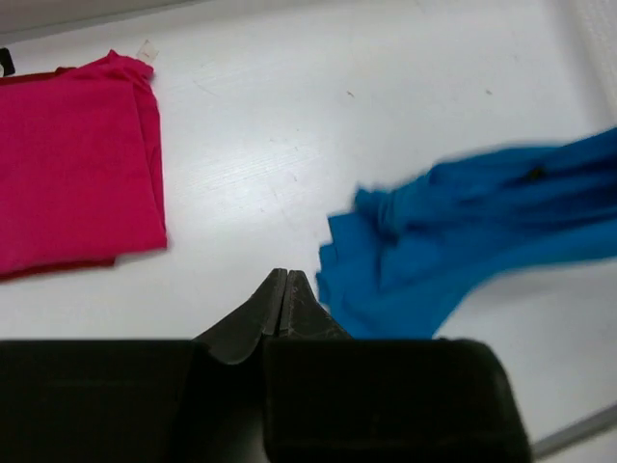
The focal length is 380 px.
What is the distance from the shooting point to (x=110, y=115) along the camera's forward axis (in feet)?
1.351

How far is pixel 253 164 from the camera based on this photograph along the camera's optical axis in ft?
1.564

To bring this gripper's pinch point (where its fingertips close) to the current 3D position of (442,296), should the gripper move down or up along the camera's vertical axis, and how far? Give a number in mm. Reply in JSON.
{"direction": "down", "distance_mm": 60}

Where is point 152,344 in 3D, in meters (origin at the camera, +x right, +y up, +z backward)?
(-0.014, -0.010, -0.035)

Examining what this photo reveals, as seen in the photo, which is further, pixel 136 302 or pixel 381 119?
pixel 381 119

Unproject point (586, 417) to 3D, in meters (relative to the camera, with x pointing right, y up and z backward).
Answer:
(0.400, -0.255, -0.525)

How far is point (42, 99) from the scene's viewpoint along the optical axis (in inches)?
15.44

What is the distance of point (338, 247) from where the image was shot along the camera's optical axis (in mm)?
482

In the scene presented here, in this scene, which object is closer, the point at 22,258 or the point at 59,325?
the point at 22,258

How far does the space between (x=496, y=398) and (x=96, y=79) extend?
0.483 metres

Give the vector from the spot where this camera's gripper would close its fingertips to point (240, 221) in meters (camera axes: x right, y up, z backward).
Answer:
(-0.070, 0.034, -0.321)

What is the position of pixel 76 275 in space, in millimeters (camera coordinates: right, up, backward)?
(-262, -47, -439)

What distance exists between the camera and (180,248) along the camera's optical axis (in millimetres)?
458

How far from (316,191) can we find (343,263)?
0.323ft

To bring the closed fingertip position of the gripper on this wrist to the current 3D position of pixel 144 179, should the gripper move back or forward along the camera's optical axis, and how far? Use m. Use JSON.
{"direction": "forward", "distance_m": 0.279}

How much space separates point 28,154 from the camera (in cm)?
38.6

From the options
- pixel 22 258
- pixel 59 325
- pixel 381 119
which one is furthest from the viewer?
pixel 381 119

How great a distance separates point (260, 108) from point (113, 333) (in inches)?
12.85

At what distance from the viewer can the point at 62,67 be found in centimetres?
44.8

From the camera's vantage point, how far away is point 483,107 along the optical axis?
53.0cm

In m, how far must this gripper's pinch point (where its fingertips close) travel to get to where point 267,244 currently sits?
0.326

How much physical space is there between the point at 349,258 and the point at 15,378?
18.04 inches

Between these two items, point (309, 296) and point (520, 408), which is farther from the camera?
point (520, 408)

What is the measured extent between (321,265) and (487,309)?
23.8 centimetres

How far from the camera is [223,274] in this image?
463mm

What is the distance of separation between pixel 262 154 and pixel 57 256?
10.07 inches

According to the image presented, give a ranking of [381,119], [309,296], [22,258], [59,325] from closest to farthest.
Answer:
[309,296], [22,258], [59,325], [381,119]
